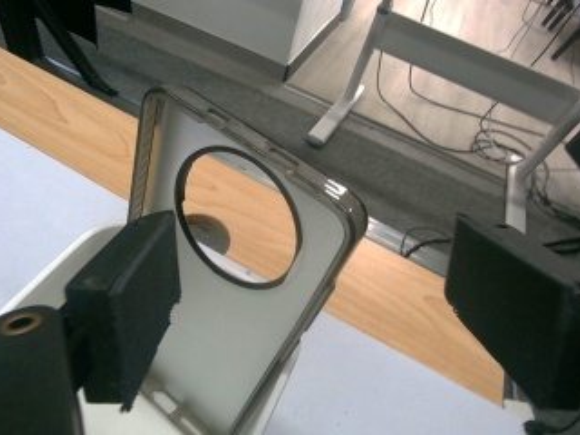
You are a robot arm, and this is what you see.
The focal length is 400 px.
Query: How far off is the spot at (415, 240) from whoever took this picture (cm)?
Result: Maybe 127.7 centimetres.
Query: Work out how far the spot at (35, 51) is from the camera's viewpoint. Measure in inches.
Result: 54.0 inches from the camera.
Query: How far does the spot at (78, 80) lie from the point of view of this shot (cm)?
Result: Somewhere near 137.7 centimetres.
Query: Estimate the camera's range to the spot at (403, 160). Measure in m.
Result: 1.522 metres.
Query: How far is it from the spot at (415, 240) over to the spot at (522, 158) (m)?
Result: Around 0.823 metres, point to point.
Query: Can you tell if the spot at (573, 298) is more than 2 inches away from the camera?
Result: Yes
